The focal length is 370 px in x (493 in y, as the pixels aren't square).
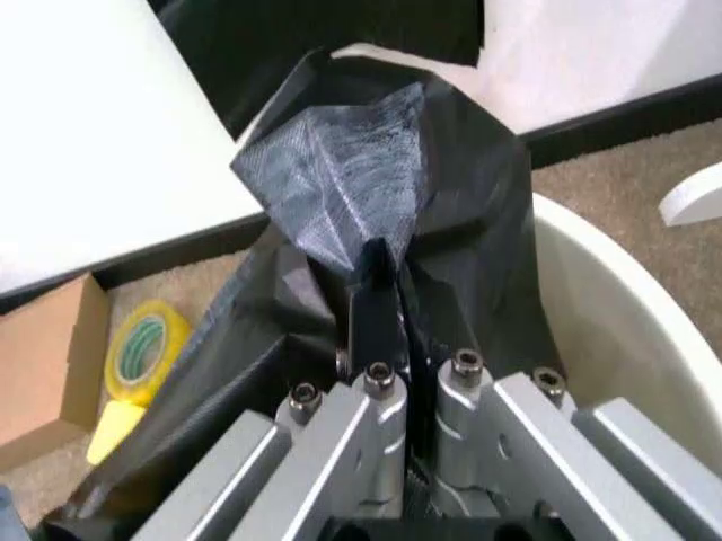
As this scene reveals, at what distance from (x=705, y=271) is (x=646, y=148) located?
0.15m

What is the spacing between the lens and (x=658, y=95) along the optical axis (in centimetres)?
46.7

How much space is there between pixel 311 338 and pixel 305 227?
29mm

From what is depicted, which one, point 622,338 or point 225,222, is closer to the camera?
point 622,338

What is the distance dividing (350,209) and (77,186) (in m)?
0.62

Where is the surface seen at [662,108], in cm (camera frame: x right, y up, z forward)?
(40.3, 16.2, 47.5)

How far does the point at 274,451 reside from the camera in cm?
7.6

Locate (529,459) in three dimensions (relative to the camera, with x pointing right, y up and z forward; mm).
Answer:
(34, -28, 71)

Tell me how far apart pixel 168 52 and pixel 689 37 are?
60.2 cm

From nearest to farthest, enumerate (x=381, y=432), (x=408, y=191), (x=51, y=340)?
(x=381, y=432) → (x=408, y=191) → (x=51, y=340)

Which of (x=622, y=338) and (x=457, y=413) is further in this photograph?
(x=622, y=338)

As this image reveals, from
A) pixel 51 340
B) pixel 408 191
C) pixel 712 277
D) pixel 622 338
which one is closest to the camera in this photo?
pixel 408 191

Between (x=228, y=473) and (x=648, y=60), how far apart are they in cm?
56.8

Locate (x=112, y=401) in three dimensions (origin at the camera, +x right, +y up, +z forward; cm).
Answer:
(-35.5, -14.1, 52.6)

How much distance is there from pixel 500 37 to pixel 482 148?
32.6cm

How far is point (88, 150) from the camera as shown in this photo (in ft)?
1.69

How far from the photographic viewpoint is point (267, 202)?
0.414 feet

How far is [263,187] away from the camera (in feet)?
0.42

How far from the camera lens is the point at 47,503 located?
530mm

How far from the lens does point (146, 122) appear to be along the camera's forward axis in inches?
19.15

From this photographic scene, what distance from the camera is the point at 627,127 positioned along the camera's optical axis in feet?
1.62

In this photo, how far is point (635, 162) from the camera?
0.49 meters

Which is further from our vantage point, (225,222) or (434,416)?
(225,222)
